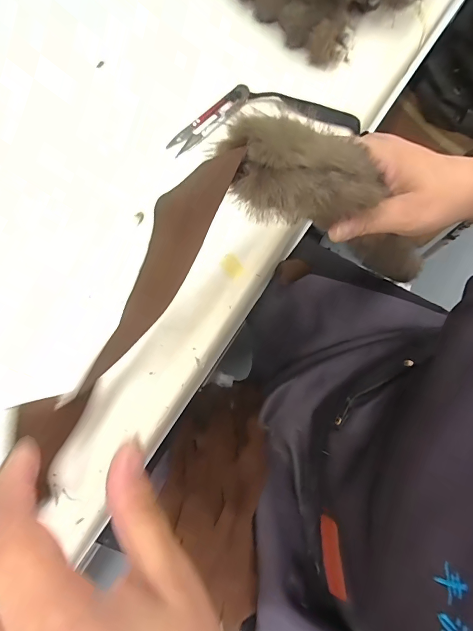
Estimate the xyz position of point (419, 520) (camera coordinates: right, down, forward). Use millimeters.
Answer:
(104, 117, 212)

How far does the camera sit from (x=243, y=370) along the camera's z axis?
55.0 centimetres

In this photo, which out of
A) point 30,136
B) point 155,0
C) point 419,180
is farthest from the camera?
point 30,136

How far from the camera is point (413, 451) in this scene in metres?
0.246

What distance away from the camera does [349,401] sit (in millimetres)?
358

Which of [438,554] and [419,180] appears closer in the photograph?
[438,554]

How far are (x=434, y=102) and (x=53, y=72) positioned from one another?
2.354ft

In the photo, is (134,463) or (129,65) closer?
(134,463)

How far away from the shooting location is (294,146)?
0.559 feet

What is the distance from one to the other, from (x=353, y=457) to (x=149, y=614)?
9.62 inches

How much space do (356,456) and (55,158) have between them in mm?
705

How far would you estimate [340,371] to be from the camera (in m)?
0.442

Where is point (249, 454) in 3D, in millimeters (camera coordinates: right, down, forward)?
(14, 148, 398)

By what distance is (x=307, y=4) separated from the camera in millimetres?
361

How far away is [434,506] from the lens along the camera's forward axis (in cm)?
20.8

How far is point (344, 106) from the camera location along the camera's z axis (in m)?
0.486

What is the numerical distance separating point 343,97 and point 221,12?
17.6cm

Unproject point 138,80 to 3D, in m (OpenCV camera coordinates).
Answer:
(-0.152, -0.364, 0.577)

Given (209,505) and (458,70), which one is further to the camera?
(458,70)

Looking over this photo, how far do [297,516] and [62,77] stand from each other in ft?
2.380

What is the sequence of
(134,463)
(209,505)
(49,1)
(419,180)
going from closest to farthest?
(134,463), (419,180), (209,505), (49,1)

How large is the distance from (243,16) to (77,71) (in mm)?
325

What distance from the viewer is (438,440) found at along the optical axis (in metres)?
0.229
